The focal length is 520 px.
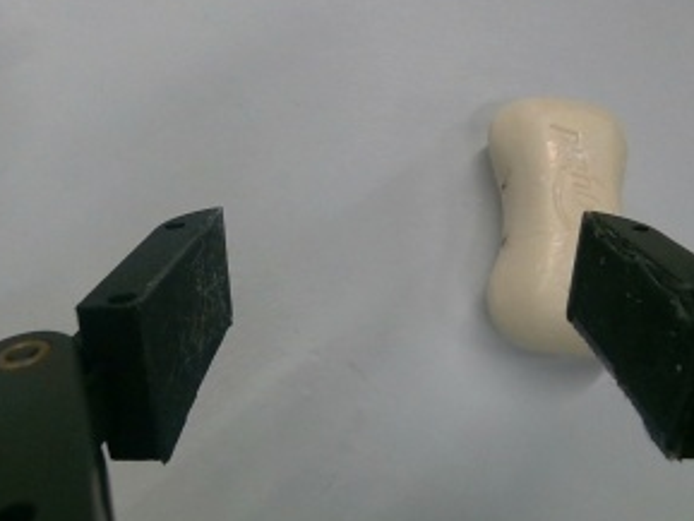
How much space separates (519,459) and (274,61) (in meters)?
0.17

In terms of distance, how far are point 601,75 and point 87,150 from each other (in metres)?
0.21

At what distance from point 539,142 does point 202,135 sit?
122 millimetres

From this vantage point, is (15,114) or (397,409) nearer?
(397,409)

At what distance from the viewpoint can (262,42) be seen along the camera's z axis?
0.703 feet

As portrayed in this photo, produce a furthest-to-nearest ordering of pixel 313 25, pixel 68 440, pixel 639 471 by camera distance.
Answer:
1. pixel 313 25
2. pixel 639 471
3. pixel 68 440

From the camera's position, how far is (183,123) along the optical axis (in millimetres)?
199

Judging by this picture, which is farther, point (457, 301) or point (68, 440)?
point (457, 301)

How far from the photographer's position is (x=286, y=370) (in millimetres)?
172

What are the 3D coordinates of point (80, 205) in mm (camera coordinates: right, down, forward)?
(-93, -19, 185)

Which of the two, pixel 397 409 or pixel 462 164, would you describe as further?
pixel 462 164

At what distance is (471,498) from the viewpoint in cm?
16.3

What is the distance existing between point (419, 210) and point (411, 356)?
55 millimetres

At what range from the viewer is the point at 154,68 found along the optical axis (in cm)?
20.6

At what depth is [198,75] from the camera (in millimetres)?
207

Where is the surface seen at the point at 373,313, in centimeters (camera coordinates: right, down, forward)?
(0.9, 1.8, 18.0)

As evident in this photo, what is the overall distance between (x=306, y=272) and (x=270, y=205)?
0.03m

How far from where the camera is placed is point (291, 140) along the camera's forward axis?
0.657 ft

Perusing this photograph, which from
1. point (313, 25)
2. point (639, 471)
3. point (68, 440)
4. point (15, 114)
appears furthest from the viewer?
point (313, 25)

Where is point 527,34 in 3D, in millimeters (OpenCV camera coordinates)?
(80, -100, 226)

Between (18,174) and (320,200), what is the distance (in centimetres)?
10.7

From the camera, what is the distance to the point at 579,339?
0.16m

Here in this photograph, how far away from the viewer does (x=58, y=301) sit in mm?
173
